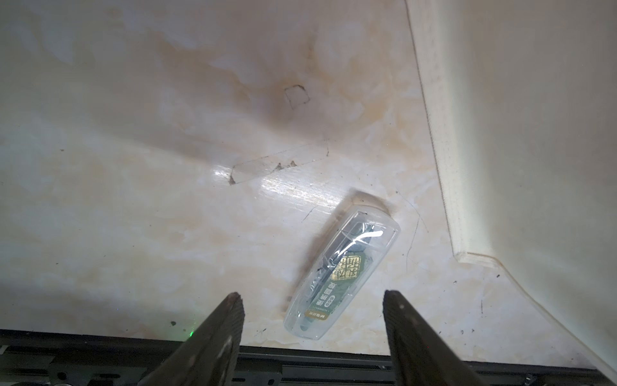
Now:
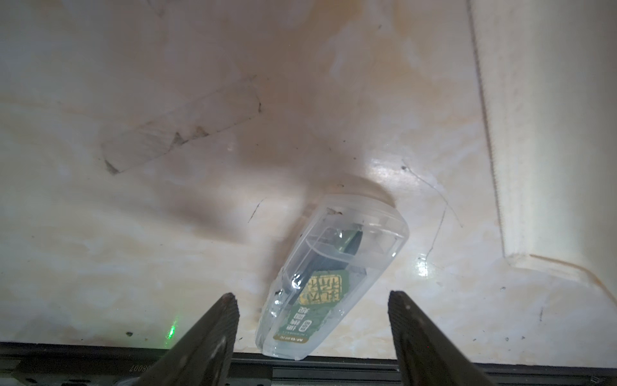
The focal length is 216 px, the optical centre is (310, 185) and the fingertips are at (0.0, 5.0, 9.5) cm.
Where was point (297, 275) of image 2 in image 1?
[333, 257]
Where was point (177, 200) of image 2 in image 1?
[262, 204]
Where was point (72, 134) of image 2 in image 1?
[219, 159]
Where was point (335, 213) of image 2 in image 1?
[363, 213]
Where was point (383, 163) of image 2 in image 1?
[386, 188]
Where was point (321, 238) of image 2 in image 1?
[350, 232]
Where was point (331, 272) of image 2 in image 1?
[355, 254]
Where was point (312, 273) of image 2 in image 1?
[344, 253]
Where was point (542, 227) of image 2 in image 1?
[471, 232]
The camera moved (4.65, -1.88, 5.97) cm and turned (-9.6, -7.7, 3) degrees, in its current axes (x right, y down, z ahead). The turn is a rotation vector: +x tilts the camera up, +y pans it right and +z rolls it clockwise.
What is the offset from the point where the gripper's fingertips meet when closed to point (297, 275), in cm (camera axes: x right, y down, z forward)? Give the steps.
In image 1: (333, 257)
Lens distortion: small
Without the rotation = (333, 257) rotated by (9.6, 7.7, -3) degrees = (364, 218)
Disparity in x = 364 - 297 = 67 px
Pixels from centre = 364 - 310 = 54 px
Depth = (focal length * move right - pixels from centre * move ahead) / disparity = (216 * 4.65 - 54 * 5.97) / 67 = (1004.4 - 322.38) / 67 = 682.02 / 67 = 10.2 cm
Right of the camera ~ -0.6 cm
Down from the camera ~ 3.9 cm
Offset = (right, down, depth) - fingertips = (-0.6, 3.9, 10.2) - (0.0, 5.0, 9.5) = (-0.6, -1.1, 0.7) cm
If I closed now, would that point be between the fingertips? maybe
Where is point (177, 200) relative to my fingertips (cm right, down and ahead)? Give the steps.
In image 1: (262, 204)
Lens distortion: small
Without the rotation = (262, 204) rotated by (9.6, 7.7, -3) degrees = (292, 169)
Disparity in x = 292 - 177 = 115 px
Pixels from centre = 292 - 310 = -18 px
Depth = (focal length * move right - pixels from centre * move ahead) / disparity = (216 * 4.65 - (-18) * 5.97) / 115 = (1004.4 - (-107.46)) / 115 = 1111.86 / 115 = 9.7 cm
Right of the camera = (x - centre x) * depth / focal length = (177 - 310) * 9.7 / 216 = -6.0 cm
Down from the camera = (y - centre y) * depth / focal length = (200 - 185) * 9.7 / 216 = 0.7 cm
Offset = (right, down, depth) - fingertips = (-6.0, 0.7, 9.7) - (0.0, 5.0, 9.5) = (-6.0, -4.3, 0.2) cm
If I closed now, would that point be between the fingertips? no
